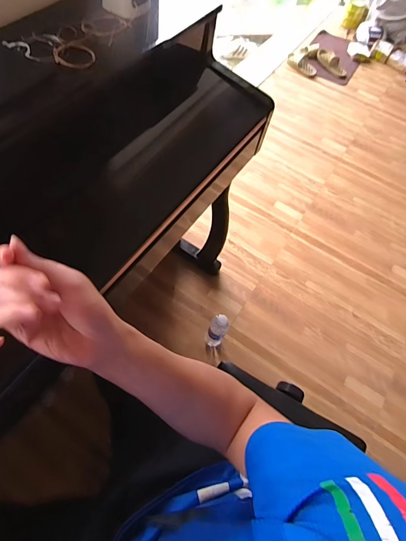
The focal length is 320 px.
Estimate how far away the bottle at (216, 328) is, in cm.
117.1
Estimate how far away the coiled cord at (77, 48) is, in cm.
52.3
